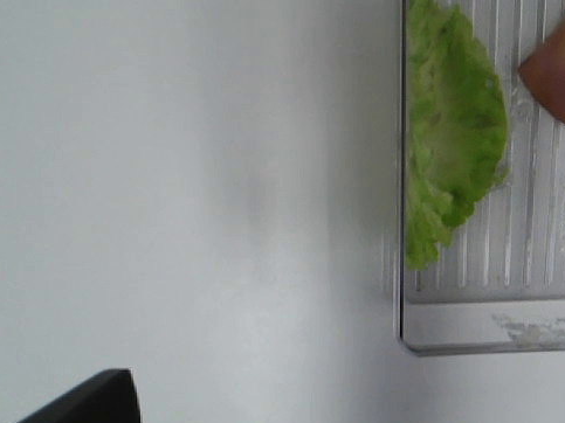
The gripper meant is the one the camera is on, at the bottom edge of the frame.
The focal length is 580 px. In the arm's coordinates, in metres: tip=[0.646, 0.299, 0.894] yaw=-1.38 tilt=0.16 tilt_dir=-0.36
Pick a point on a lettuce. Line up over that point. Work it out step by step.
Lettuce: pixel (456, 102)
Spot straight below the gripper: (335, 243)
Gap right in the image ~ 0.054 m
Gap up in the image ~ 0.068 m
Image right, in the arm's axes = (cos(yaw), sin(yaw)) = (cos(-1.38), sin(-1.38)) = (0.190, -0.982)
Image up, in the arm's axes = (-sin(yaw), cos(yaw)) = (0.982, 0.190)
Move = gap right * image right + gap up * image up = 0.054 * (0.190, -0.982) + 0.068 * (0.982, 0.190) = (0.077, -0.040) m
Goal = tip + move = (0.646, 0.299) + (0.077, -0.040) = (0.723, 0.259) m
Distance to move = sqrt(0.077**2 + (-0.040)**2) = 0.087 m
Lined up already (within 0.02 m)? 0.087 >= 0.02, so no
